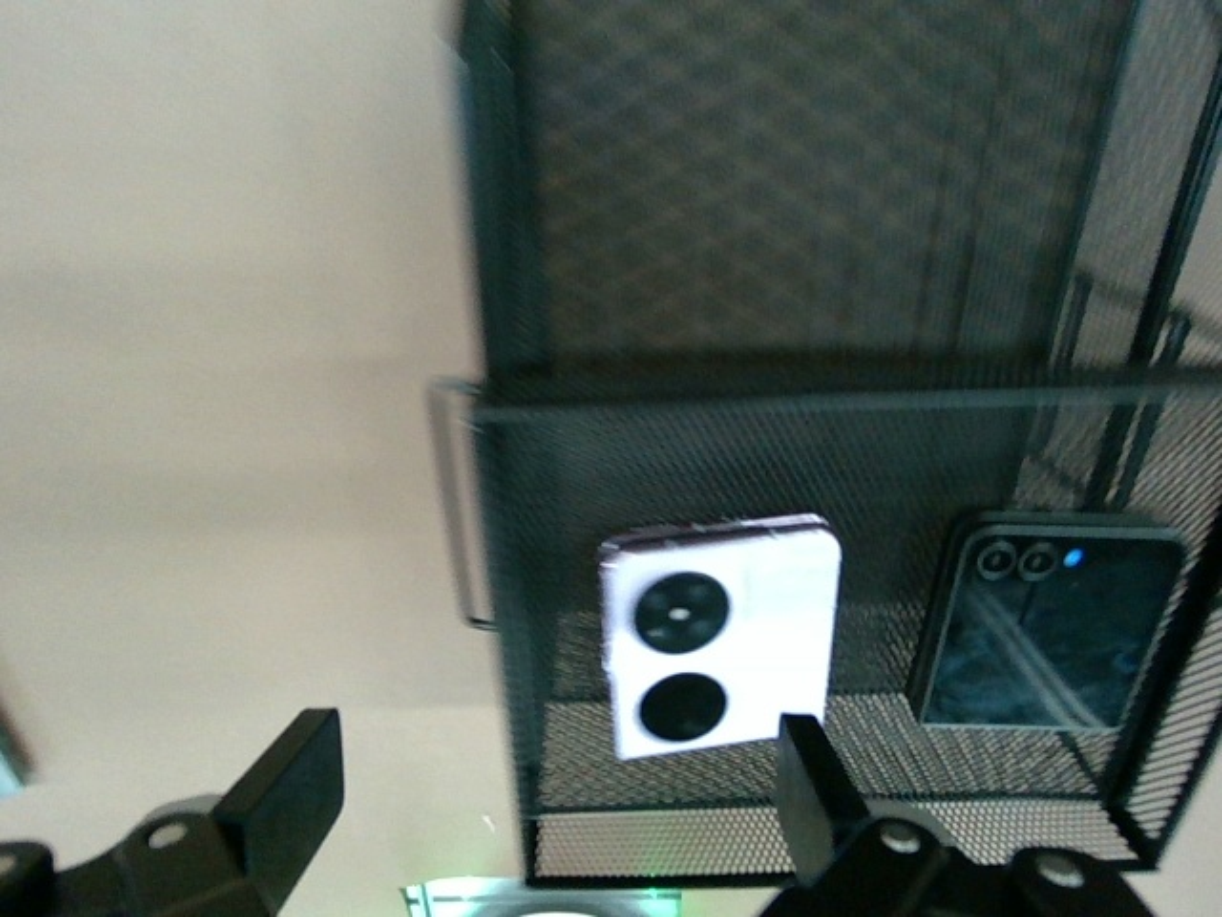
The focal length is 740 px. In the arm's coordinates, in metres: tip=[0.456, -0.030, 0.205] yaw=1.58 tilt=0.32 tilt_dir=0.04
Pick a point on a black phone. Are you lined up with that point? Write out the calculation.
Black phone: at (1051, 600)
Where the gripper would land: (582, 402)
Offset right in the image ≈ 0.156 m
Offset up in the image ≈ -0.021 m
Image right, in the arm's axes = (cos(yaw), sin(yaw)) = (cos(1.58), sin(1.58)) = (-0.009, 1.000)
Image up, in the arm's axes = (-sin(yaw), cos(yaw)) = (-1.000, -0.009)
Move = offset right × image right + offset up × image up = 0.156 × (-0.009, 1.000) + (-0.021) × (-1.000, -0.009) = (0.020, 0.156) m
Goal = tip + move = (0.456, -0.030) + (0.020, 0.156) = (0.476, 0.126) m
Distance to move = √(0.020² + 0.156²) = 0.157 m
Lined up (within 0.02 m)? 0.157 ≥ 0.02, so no
